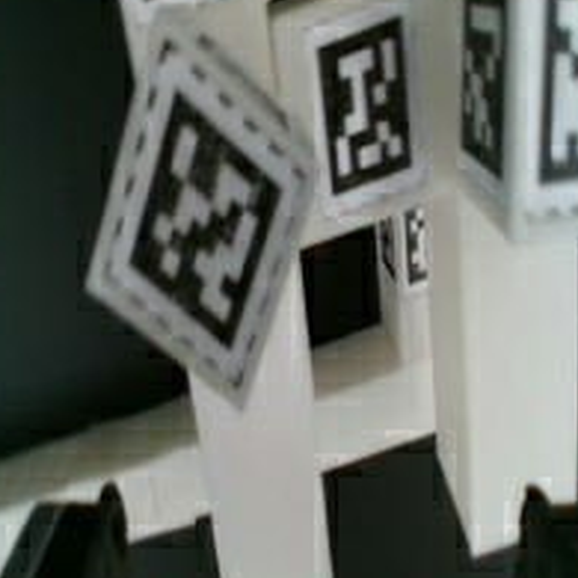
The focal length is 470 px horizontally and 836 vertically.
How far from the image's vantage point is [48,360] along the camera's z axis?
0.713 ft

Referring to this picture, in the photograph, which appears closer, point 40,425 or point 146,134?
point 146,134

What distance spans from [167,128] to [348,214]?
0.165 ft

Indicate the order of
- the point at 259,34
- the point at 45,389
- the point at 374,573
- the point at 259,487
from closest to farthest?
the point at 259,34
the point at 259,487
the point at 45,389
the point at 374,573

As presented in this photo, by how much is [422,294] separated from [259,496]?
0.327 ft

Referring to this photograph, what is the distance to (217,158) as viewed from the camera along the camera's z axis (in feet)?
0.256

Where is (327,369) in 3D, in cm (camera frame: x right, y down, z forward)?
(1.8, 2.1, 21.9)

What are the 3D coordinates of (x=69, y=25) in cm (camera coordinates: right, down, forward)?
(-9.0, -6.1, 19.5)

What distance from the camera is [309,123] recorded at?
0.356 ft

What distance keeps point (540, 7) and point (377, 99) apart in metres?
0.038

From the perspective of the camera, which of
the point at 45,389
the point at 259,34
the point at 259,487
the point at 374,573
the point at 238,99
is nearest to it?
the point at 238,99

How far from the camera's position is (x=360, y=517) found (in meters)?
0.245

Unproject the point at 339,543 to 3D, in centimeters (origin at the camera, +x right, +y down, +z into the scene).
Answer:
(2.7, 7.6, 24.7)

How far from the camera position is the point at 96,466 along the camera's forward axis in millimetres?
203

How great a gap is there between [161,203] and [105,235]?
0.033ft

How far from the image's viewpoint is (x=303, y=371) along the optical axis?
0.396 feet

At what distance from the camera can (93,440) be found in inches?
8.55

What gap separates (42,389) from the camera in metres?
0.220

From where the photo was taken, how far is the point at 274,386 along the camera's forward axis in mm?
120

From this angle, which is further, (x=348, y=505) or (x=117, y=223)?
(x=348, y=505)

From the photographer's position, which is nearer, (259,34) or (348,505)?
(259,34)

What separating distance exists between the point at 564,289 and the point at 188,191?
97 millimetres

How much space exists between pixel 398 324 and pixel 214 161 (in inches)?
5.57
